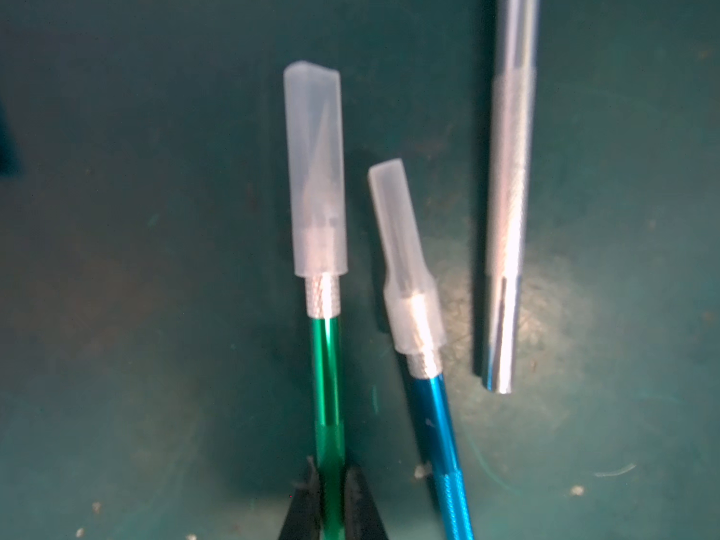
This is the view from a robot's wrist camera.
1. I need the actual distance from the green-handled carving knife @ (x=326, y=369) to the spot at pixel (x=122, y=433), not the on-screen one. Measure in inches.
2.6 in
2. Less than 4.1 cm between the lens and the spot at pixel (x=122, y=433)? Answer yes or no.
no
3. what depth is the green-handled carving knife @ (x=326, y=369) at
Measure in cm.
8.2 cm
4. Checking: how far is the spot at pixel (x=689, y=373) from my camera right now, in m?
0.090 m
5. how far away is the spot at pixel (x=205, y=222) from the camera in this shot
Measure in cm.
7.8 cm
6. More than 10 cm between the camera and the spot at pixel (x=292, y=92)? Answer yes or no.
no
